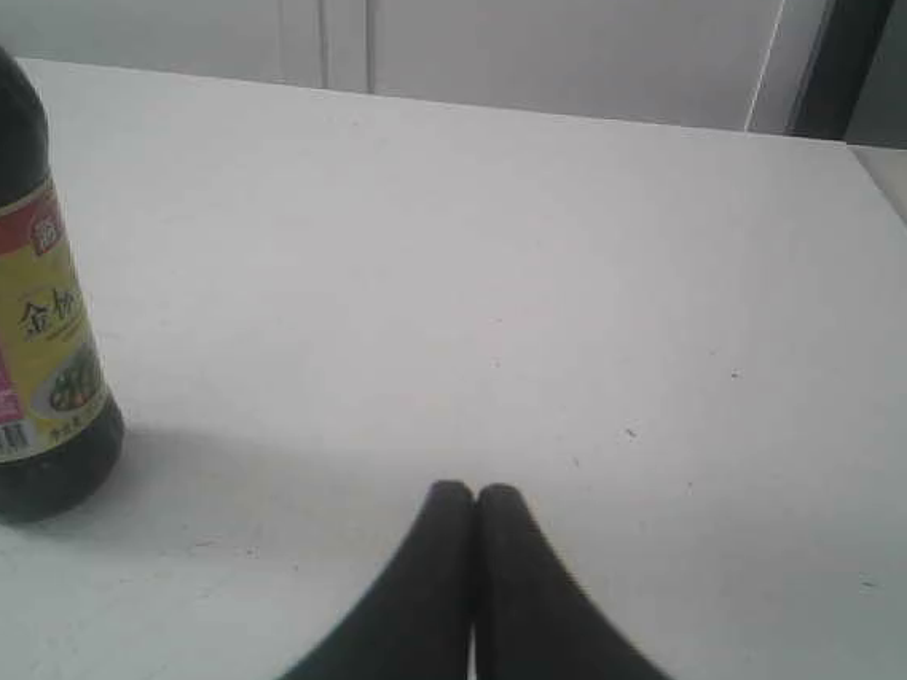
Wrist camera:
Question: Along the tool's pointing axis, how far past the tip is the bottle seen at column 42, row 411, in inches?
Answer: 6 in.

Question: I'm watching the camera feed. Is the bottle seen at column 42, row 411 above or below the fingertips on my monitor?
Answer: The bottle seen at column 42, row 411 appears above the fingertips in the picture.

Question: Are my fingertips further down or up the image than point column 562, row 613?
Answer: In the image, the fingertips appear further up.

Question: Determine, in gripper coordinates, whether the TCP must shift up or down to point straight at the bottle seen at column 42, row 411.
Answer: The gripper should go down.

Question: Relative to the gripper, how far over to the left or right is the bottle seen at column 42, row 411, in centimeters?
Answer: Just about 15 cm left.

